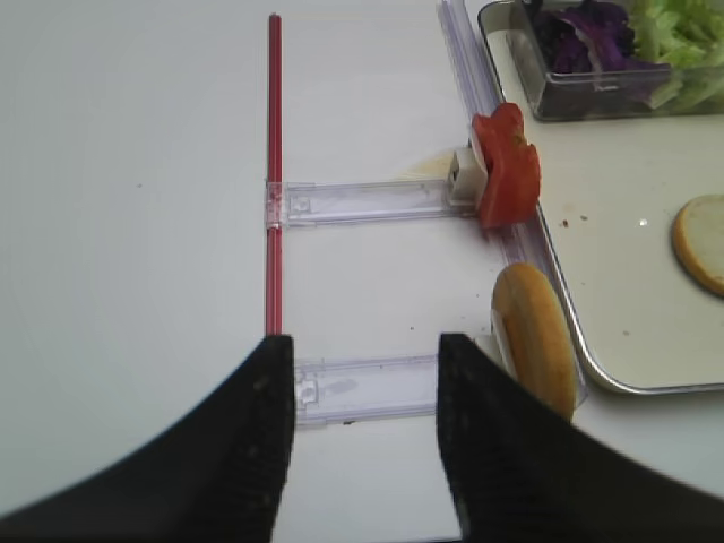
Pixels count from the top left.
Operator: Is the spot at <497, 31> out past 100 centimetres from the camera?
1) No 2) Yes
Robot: 1)
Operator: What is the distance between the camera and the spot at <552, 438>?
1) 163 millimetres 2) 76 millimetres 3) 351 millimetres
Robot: 2)
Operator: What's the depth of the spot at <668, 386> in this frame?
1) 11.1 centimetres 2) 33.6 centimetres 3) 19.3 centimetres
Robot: 2)
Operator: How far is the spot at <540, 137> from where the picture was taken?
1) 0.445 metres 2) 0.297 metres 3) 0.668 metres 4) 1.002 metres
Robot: 1)
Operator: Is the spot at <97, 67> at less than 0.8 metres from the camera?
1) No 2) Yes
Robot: 2)
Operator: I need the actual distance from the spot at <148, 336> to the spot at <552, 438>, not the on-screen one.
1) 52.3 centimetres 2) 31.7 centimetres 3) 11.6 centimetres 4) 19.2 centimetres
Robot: 2)
